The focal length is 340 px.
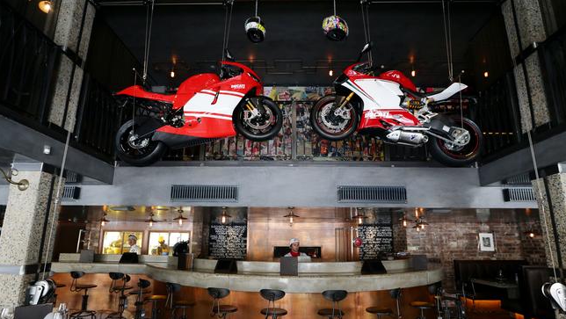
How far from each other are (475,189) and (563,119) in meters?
1.84

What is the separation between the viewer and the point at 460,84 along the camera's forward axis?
4157mm

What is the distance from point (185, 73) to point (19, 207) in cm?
489

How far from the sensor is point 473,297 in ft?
25.8

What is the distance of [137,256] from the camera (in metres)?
8.71

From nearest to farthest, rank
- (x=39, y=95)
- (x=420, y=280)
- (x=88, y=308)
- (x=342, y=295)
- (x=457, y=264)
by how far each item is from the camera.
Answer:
(x=39, y=95)
(x=342, y=295)
(x=420, y=280)
(x=88, y=308)
(x=457, y=264)

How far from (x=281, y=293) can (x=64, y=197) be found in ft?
12.9

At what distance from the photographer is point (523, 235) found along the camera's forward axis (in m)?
10.3

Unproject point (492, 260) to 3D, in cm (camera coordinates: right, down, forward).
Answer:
(619, 298, 1000)

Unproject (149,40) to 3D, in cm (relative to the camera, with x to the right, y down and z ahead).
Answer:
(-260, -232, 663)

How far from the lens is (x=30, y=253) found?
3.87m

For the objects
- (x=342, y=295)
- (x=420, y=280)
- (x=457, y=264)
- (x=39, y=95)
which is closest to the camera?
(x=39, y=95)

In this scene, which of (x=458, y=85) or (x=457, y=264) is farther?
(x=457, y=264)

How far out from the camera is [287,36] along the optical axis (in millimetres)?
6562

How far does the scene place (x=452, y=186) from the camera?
5.43 m

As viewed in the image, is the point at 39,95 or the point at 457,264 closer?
the point at 39,95

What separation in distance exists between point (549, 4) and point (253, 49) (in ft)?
15.9

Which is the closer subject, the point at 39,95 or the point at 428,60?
the point at 39,95

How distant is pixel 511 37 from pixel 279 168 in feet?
12.5

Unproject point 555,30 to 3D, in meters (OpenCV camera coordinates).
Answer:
(3.47, -1.65, 4.33)

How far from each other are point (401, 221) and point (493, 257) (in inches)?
130

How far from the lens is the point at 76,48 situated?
4693 millimetres

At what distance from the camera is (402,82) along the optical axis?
454cm
